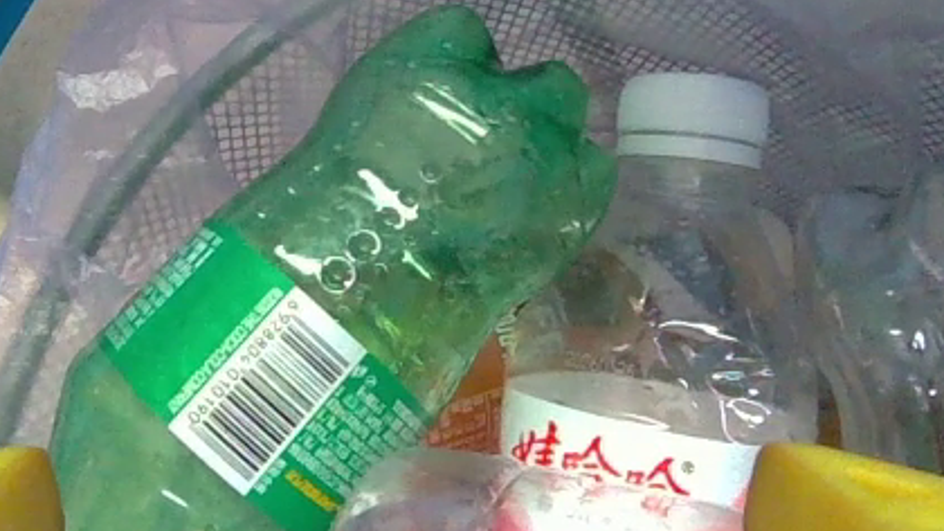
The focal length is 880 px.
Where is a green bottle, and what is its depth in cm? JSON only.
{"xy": [297, 345], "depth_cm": 15.0}
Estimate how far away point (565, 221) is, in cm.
17.1
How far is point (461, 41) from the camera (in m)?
0.18
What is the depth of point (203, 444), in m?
0.15
